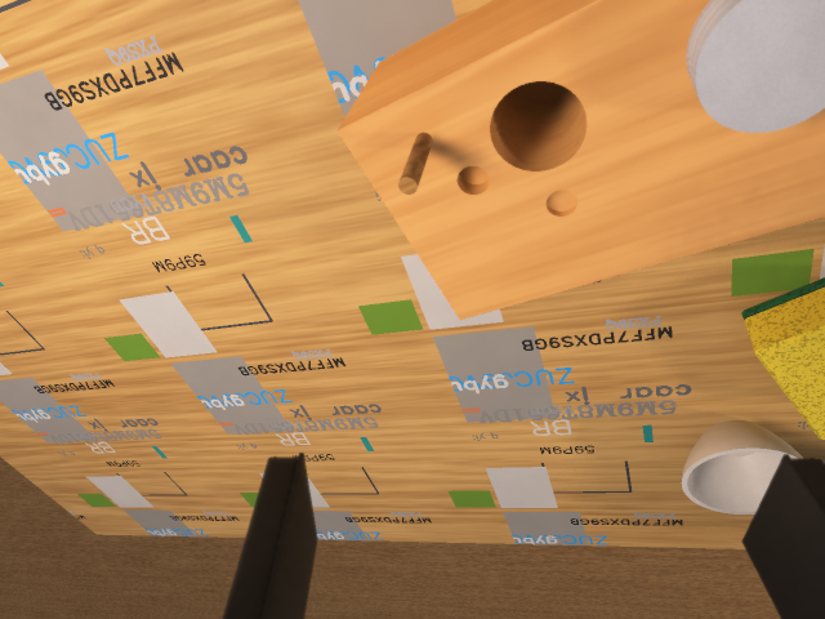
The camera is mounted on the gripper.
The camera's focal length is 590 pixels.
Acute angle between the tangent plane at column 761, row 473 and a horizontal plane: 59 deg
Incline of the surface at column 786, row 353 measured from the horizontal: 0 deg
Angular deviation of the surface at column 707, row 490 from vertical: 22 deg
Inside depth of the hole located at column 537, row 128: 0.07 m
